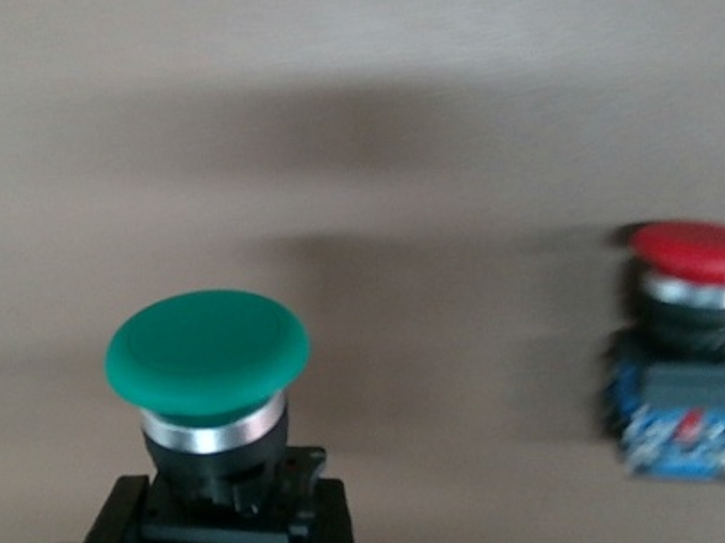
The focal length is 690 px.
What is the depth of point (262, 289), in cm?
24.9
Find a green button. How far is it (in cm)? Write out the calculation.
Pixel: (200, 356)
Edges: (105, 358), (305, 358)
Apparent span = 305 - 105 = 200 px
True span ≈ 3.7 cm
Depth = focal length * true span / apparent span = 690 * 3.7 / 200 = 12.8 cm
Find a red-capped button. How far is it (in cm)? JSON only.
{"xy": [704, 253], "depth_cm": 19.5}
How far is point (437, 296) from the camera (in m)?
0.240
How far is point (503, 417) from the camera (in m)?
0.249
